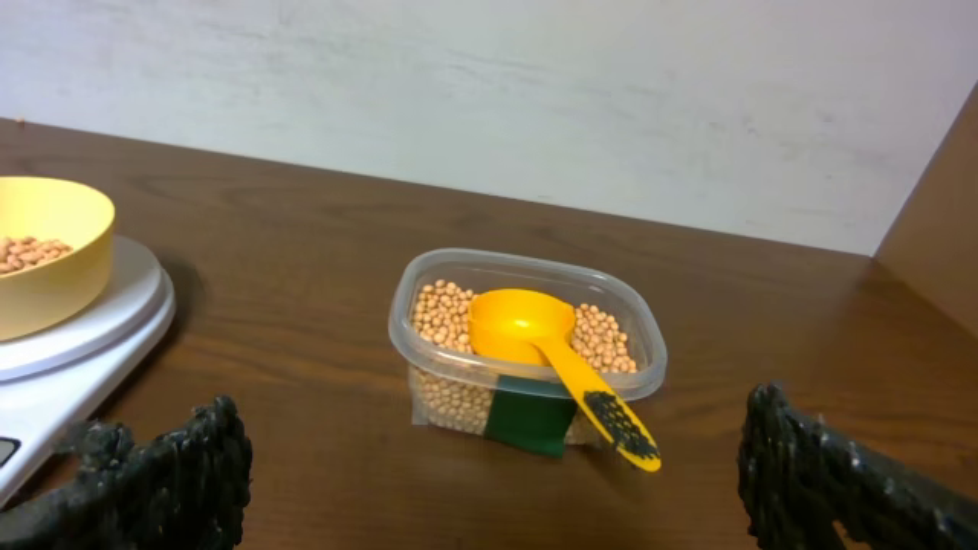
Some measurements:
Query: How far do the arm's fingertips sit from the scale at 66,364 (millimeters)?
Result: Approximately 287 mm.
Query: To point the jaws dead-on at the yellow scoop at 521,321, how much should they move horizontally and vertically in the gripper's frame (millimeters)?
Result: Right by 22 mm and down by 84 mm.
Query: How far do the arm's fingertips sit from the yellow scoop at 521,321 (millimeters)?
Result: Approximately 214 mm.
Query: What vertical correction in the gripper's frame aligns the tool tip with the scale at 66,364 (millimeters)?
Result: Down by 86 mm.
